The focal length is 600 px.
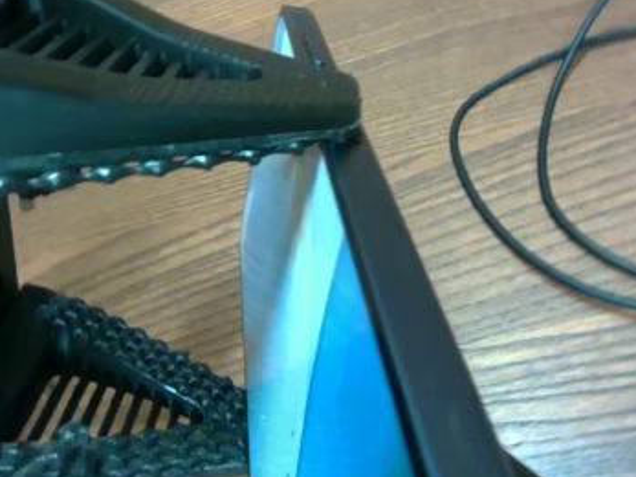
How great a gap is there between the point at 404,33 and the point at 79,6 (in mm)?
340

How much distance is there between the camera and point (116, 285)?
1.098ft

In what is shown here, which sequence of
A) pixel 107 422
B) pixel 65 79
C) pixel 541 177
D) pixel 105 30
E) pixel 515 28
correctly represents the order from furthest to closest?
pixel 515 28, pixel 541 177, pixel 107 422, pixel 105 30, pixel 65 79

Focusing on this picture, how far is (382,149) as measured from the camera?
351 millimetres

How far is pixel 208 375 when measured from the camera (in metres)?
0.144

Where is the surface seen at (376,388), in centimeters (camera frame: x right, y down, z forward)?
(0.5, 1.4, 5.6)

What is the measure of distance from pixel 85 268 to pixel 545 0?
0.337 meters

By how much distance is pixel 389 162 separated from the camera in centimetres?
34.4

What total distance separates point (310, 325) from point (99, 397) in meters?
0.083

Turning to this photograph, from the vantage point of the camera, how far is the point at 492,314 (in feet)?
0.911

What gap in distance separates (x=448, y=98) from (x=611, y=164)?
100 millimetres

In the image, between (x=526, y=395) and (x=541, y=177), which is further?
(x=541, y=177)

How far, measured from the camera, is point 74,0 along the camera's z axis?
0.313 ft

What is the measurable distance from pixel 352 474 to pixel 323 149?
46 mm

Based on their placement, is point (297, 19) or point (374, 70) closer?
point (297, 19)

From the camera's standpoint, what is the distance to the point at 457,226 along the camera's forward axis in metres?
0.309

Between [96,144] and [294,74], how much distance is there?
0.033 m

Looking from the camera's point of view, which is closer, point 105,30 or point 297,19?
point 105,30

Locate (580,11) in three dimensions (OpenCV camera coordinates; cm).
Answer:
(16.4, -14.2, 38.2)

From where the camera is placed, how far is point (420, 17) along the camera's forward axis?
413 millimetres

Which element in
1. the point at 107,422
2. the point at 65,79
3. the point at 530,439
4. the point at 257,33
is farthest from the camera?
the point at 257,33

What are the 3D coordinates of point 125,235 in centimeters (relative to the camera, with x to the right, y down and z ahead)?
(-11.7, -0.2, 35.5)

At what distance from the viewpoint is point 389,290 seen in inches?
2.44
